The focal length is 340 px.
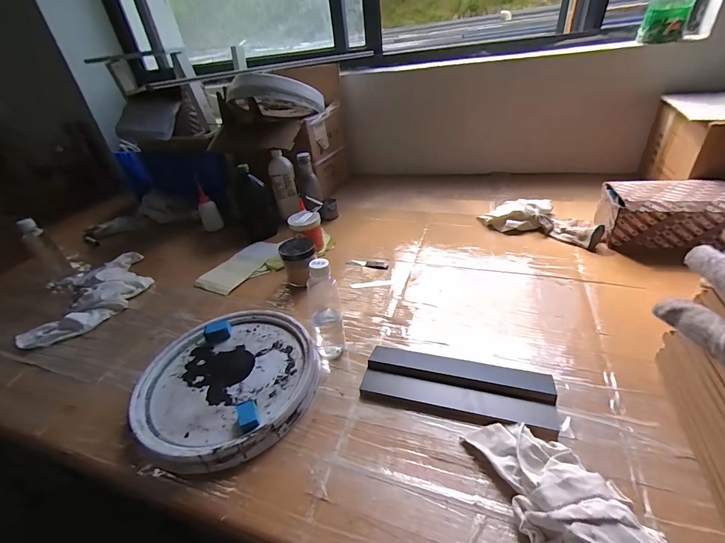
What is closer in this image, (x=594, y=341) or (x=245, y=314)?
(x=594, y=341)

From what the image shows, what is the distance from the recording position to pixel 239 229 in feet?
3.716

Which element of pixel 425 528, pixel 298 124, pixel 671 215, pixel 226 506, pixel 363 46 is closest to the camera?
pixel 425 528

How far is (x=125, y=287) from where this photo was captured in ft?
2.870

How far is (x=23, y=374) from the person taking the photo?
669 millimetres

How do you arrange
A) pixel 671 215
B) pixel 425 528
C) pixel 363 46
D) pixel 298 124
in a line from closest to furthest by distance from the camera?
pixel 425 528 < pixel 671 215 < pixel 298 124 < pixel 363 46

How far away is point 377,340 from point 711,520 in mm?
470

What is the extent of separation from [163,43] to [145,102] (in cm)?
71.6

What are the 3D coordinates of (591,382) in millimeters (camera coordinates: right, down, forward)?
(353, 171, 528)

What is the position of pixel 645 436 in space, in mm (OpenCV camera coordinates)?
(377, 220, 456)

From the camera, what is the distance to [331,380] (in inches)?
23.52

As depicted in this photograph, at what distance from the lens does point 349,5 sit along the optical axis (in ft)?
4.124

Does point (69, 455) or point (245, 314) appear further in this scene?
point (245, 314)

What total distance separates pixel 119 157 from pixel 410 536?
155.2 cm

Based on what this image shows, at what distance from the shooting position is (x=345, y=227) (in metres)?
1.069

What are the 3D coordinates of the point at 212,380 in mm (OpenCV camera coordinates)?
(-255, 186, 585)

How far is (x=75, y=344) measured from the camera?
29.81 inches

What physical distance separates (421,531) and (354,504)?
0.083 meters

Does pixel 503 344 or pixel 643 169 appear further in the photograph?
pixel 643 169

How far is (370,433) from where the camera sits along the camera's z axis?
0.501 m

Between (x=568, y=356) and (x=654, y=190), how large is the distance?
516 millimetres

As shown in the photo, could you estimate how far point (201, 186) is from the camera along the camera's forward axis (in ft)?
3.596

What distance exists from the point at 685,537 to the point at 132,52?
2.225 metres
